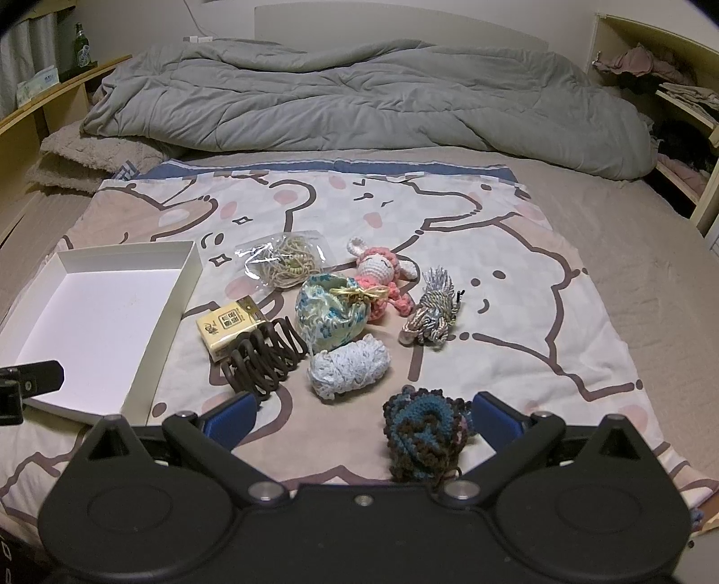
Comparing how far the floral pouch located at x=332, y=316 and the pink crochet doll located at x=381, y=274 are from the camera, the nearer is the floral pouch.
Between point x=284, y=215 and point x=557, y=180, the greater distance from the camera belongs to point x=557, y=180.
Comparing the rumpled grey duvet located at x=360, y=99 and the empty white box located at x=102, y=315, the more distant object is the rumpled grey duvet.
The photo places the yellow tissue pack located at x=227, y=330 at a depth of 13 in.
Of the two, point x=623, y=368 and point x=518, y=50, the one nearest the camera is point x=623, y=368.
Of the tassel charm located at x=432, y=315 and point x=532, y=223, the one sitting further away is point x=532, y=223.
The distance of the empty white box located at x=102, y=315 from the yellow tissue pack located at x=227, y=330 is about 9 in.
